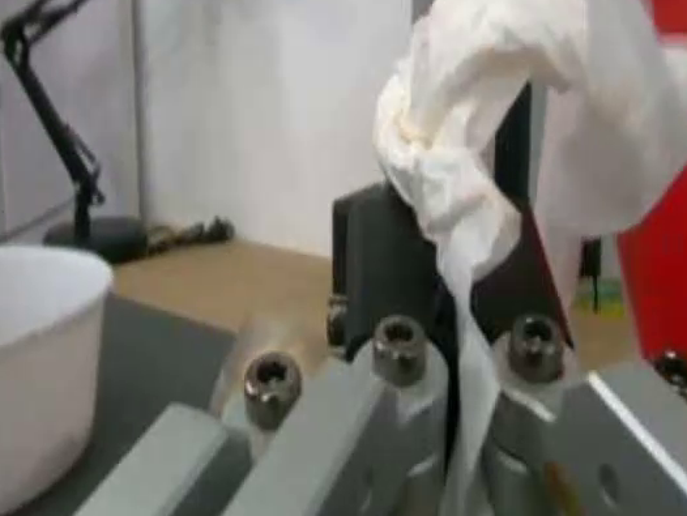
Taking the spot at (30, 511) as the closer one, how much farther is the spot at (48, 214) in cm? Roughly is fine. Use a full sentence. The offset in depth of the spot at (48, 214) relative to the spot at (30, 511) is 82cm.
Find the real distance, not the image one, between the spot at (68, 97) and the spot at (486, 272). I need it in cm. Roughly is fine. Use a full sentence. Going straight from the spot at (68, 97) to the spot at (486, 272) covers 120cm.
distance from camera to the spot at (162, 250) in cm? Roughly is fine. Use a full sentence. The range from the camera to the spot at (162, 250) is 97cm.
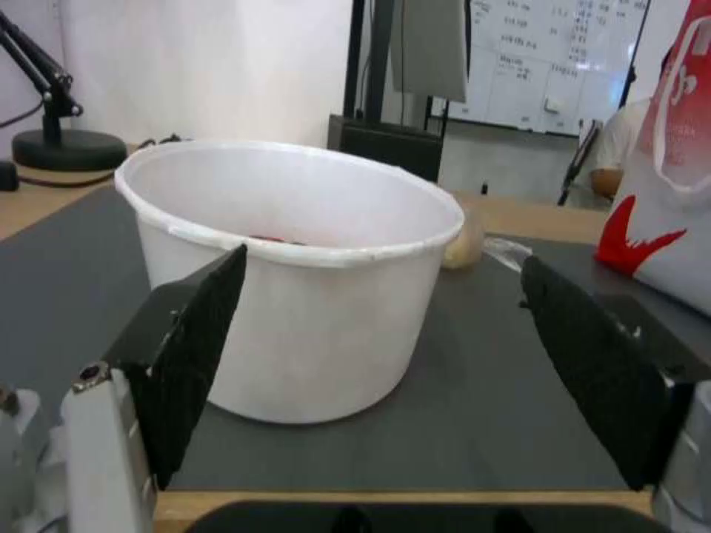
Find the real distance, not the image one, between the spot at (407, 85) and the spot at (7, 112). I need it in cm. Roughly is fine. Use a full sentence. Going straight from the spot at (407, 85) to the spot at (7, 112) covers 171cm.
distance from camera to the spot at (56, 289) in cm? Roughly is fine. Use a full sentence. The range from the camera to the spot at (56, 289) is 28cm.
